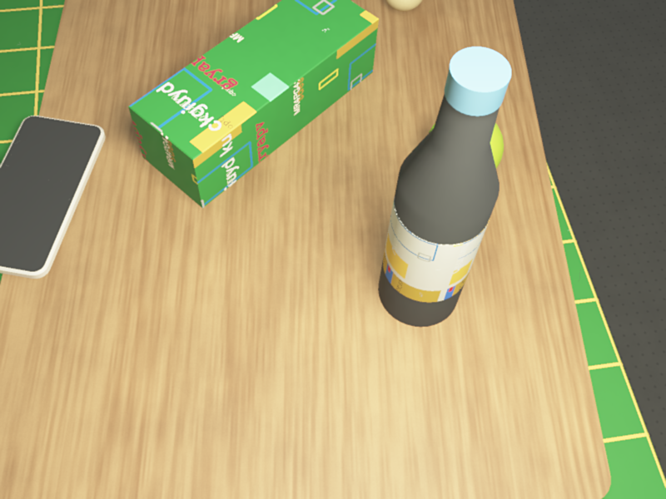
[request] From the camera's point of view, how much farther is the box at (253, 92) than the bottle at (445, 195), in centimetres?
[reply] ~16 centimeters.
[request] What's the distance to the spot at (211, 41) from the camera position, in centimetres?
[reply] ~69 centimeters.
[request] Which has the lower depth value, the spot at (58, 440) or the phone at (42, 190)?
[reply] The spot at (58, 440).
[request] Give the depth of the spot at (181, 59) relative to the camera. Use centimetres.
[reply] ~68 centimeters.
[request] How much larger is the depth of the spot at (585, 155) than that of the spot at (15, 33), in centimetres?
[reply] ~80 centimeters.
[request] Work out how far the spot at (283, 34) is from the camera's viewpoint. Use centimetres.
[reply] ~61 centimeters.
